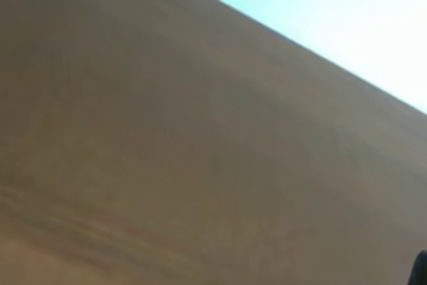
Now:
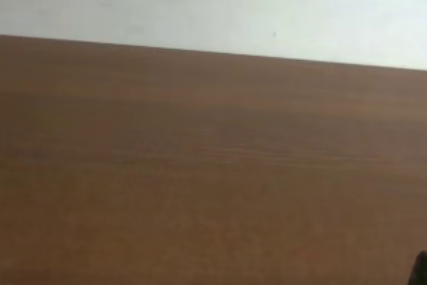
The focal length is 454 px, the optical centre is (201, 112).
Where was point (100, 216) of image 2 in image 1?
[94, 143]
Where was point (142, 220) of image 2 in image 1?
[130, 162]
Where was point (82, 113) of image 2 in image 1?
[107, 30]
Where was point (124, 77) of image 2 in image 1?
[157, 7]
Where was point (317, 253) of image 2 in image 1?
[273, 254]
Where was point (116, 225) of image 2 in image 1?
[105, 158]
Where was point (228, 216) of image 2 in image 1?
[208, 189]
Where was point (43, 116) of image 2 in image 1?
[69, 17]
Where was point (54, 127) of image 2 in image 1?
[76, 34]
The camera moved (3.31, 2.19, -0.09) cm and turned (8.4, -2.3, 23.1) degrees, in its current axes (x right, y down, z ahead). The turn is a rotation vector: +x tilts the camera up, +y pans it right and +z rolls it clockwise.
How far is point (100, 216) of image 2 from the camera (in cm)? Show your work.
In image 1: (94, 143)
Lens distortion: small
Corrected for the turn = (94, 143) rotated by (-8.4, 2.3, -23.1) degrees = (144, 246)
Parallax in x = 144 - 100 = 44 px
Pixels from centre = 144 - 201 = -57 px
Depth = (focal length * move right - pixels from centre * move ahead) / parallax = (454 * 3.31 - (-57) * (-0.09)) / 44 = (1502.74 - 5.13) / 44 = 1497.61 / 44 = 34.0 cm
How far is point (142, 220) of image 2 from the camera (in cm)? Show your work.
In image 1: (130, 162)
Lens distortion: small
Corrected for the turn = (130, 162) rotated by (-8.4, 2.3, -23.1) degrees = (186, 250)
Parallax in x = 186 - 142 = 44 px
Pixels from centre = 186 - 201 = -15 px
Depth = (focal length * move right - pixels from centre * move ahead) / parallax = (454 * 3.31 - (-15) * (-0.09)) / 44 = (1502.74 - 1.35) / 44 = 1501.39 / 44 = 34.1 cm
